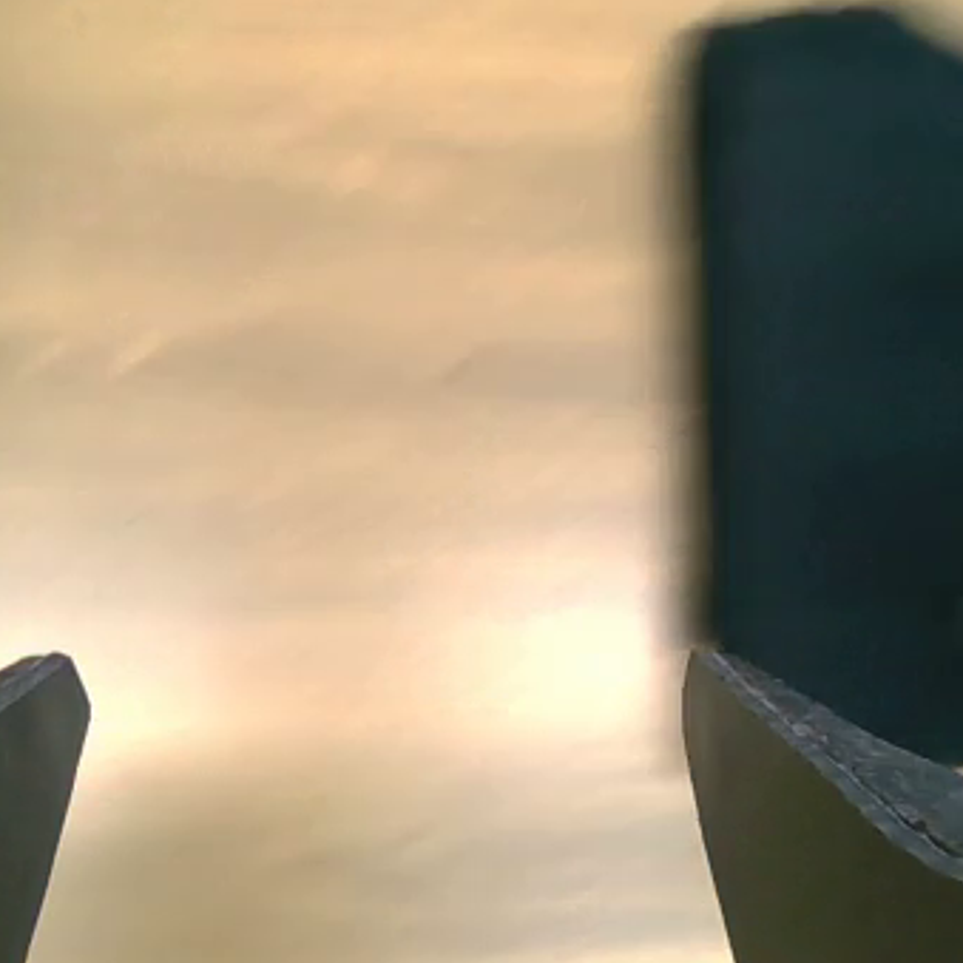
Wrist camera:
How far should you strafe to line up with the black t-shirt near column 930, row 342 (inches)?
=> 6.8 in to the right
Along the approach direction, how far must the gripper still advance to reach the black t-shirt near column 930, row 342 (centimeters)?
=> roughly 20.4 cm
